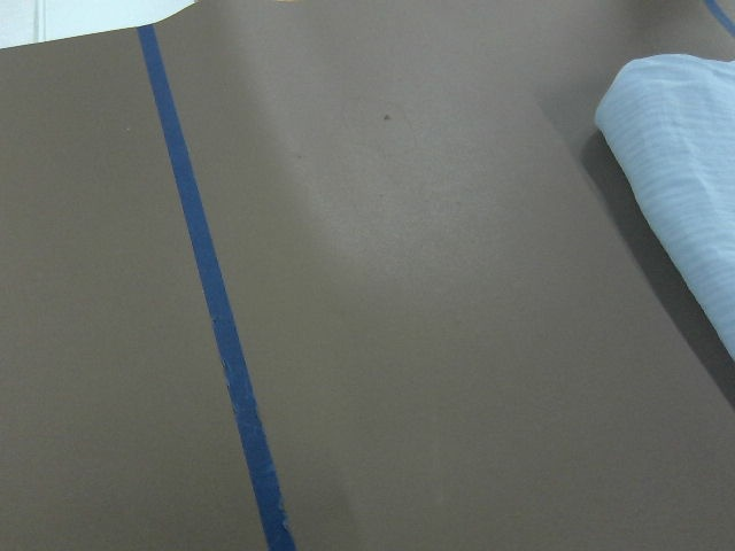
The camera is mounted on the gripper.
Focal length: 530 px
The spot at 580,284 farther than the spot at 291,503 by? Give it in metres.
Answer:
0.060 m.
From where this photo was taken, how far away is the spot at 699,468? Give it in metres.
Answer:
0.235 m.
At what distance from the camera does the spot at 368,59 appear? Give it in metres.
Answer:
0.341 m.
